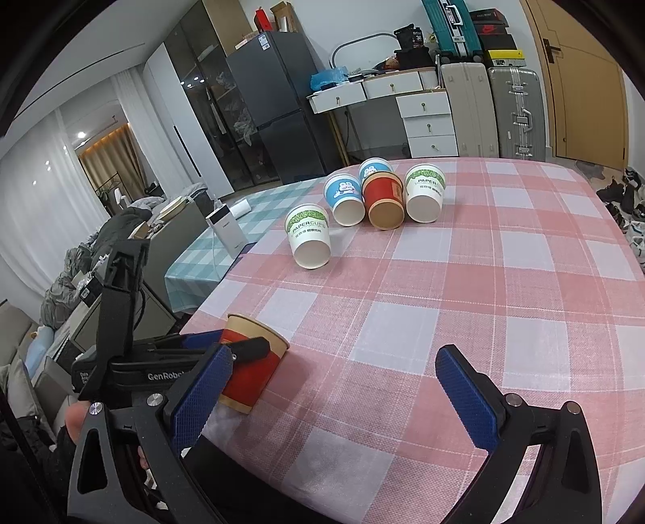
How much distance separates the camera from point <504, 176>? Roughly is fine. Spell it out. Forty centimetres.
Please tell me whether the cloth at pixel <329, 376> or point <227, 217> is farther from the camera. Point <227, 217>.
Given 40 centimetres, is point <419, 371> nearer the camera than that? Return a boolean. True
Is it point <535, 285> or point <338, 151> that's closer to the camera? Point <535, 285>.
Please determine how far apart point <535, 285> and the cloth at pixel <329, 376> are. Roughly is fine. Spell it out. Twenty-five centimetres.
